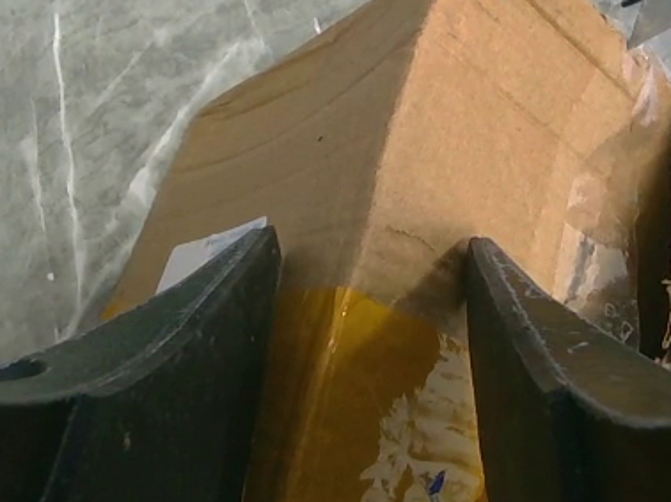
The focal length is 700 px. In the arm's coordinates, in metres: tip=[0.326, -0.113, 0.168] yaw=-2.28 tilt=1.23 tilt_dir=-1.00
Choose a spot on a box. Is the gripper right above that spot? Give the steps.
Box: pixel (476, 101)
Spot straight below the gripper: (369, 250)
Gap right in the picture ≈ 0.012 m
Gap up in the picture ≈ 0.032 m
Picture right, in the arm's axes = (cos(yaw), sin(yaw)) = (cos(-2.28), sin(-2.28)) = (-0.651, -0.759)
Picture up, in the arm's axes = (-sin(yaw), cos(yaw)) = (0.759, -0.651)
Move = gap right × picture right + gap up × picture up = 0.012 × (-0.651, -0.759) + 0.032 × (0.759, -0.651) = (0.016, -0.030) m
New position = tip + move = (0.326, -0.113) + (0.016, -0.030) = (0.342, -0.143) m
Length of the move = √(0.016² + (-0.030)²) = 0.034 m
Lined up (within 0.02 m)? 0.034 ≥ 0.02, so no
